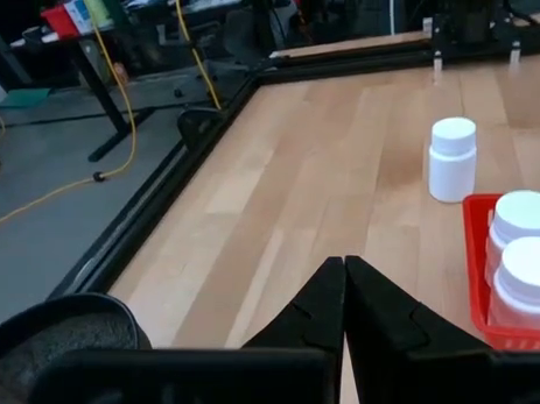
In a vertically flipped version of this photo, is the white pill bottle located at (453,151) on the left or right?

right

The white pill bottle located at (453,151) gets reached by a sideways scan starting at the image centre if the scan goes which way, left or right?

right

